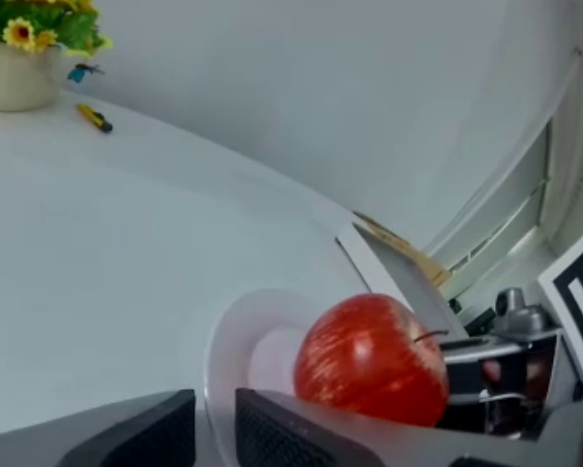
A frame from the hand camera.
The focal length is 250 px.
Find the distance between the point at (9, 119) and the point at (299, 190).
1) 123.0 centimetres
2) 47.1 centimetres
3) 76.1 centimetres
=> 2) 47.1 centimetres
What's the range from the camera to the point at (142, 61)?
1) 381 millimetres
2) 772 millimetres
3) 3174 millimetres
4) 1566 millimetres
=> 1) 381 millimetres
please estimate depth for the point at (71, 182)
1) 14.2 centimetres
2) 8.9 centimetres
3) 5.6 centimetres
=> 1) 14.2 centimetres
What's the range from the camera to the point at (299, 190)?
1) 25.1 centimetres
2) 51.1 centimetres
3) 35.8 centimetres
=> 2) 51.1 centimetres
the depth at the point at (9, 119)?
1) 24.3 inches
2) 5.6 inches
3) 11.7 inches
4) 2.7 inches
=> 2) 5.6 inches
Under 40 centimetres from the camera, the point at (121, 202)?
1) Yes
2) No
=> 1) Yes
